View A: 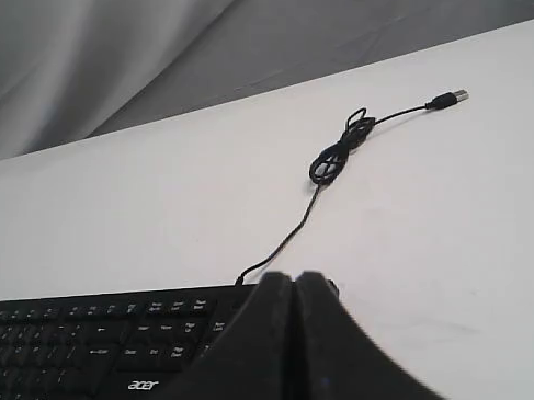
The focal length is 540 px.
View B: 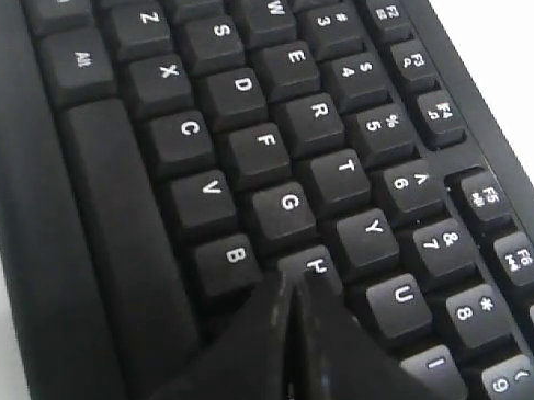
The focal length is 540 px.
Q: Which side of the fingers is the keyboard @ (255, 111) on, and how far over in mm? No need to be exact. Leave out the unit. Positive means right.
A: -10
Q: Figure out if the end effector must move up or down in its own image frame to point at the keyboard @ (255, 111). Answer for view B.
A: up
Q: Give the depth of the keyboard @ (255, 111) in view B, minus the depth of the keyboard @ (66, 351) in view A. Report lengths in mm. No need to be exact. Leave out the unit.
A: -241
